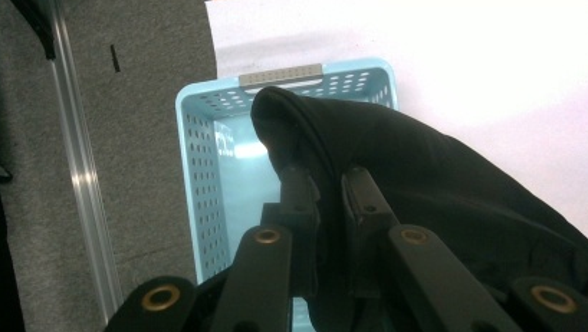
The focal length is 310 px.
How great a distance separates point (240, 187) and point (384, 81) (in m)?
0.200

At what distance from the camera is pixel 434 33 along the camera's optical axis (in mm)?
370

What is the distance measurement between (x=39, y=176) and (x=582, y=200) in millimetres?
1373

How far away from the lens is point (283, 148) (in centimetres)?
12.8

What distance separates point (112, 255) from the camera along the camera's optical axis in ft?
3.382

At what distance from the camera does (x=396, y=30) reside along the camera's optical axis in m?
0.371

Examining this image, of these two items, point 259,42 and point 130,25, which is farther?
point 130,25

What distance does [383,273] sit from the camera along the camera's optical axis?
0.075 metres

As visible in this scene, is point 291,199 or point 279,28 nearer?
point 291,199

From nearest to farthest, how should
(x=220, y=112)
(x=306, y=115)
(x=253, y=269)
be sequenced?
1. (x=253, y=269)
2. (x=306, y=115)
3. (x=220, y=112)

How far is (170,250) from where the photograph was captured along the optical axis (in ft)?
3.384

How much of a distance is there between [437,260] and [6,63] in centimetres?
144.8

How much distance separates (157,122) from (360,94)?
2.834 feet

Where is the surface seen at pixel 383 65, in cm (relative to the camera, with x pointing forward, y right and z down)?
(28.8, 8.2, -9.3)

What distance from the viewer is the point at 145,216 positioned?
3.399 feet

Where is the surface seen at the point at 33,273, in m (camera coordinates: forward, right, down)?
(1.037, -0.879, 0.364)

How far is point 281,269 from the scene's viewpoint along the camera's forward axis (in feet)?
0.200

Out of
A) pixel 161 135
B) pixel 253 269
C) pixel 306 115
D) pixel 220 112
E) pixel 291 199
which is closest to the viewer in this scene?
pixel 253 269

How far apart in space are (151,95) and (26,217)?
23.34 inches

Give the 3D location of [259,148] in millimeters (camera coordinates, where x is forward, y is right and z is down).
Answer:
(375, -41, -21)

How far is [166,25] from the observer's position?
1.045 meters

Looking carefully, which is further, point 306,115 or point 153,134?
point 153,134

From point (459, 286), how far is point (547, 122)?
41.6 centimetres
